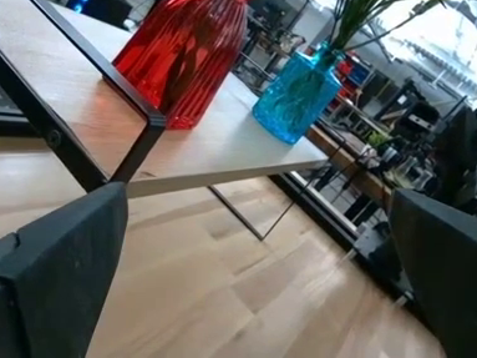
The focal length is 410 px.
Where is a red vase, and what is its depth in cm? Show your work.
Location: (177, 58)
Edge pixels: (159, 4), (235, 60)
Apparent size = √((235 − 159)² + (60 − 4)²) = 94 px
Physical size ≈ 5.8 cm
Distance from the camera = focal length × physical size / apparent size = 410 × 5.8 / 94 = 25.3 cm
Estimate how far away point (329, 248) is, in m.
0.655
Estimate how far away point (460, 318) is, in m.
0.081
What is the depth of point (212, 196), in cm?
55.9
